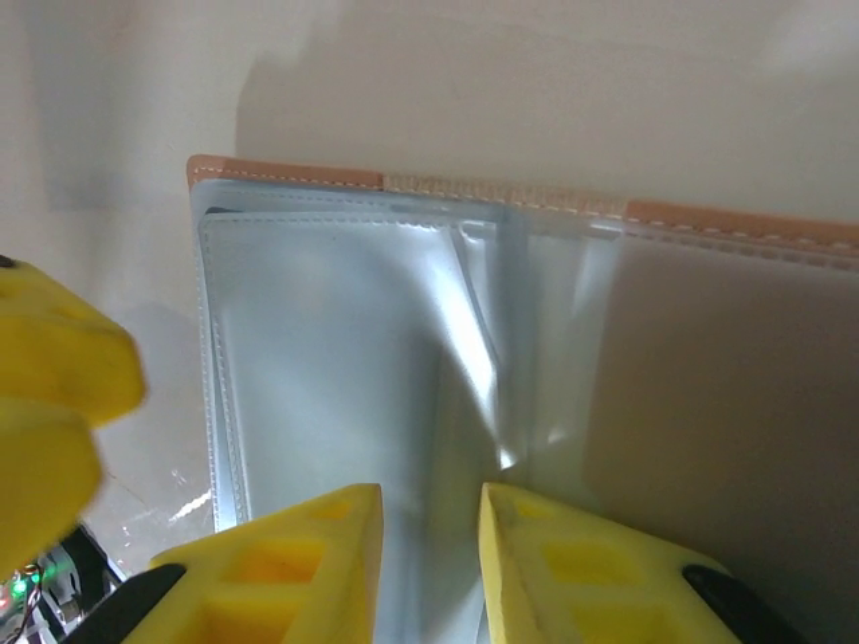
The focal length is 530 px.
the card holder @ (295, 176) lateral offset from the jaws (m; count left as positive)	+0.029
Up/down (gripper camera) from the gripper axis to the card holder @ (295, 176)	up
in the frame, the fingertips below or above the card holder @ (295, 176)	below
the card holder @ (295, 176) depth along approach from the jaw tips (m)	0.041
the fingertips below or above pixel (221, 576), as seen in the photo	above
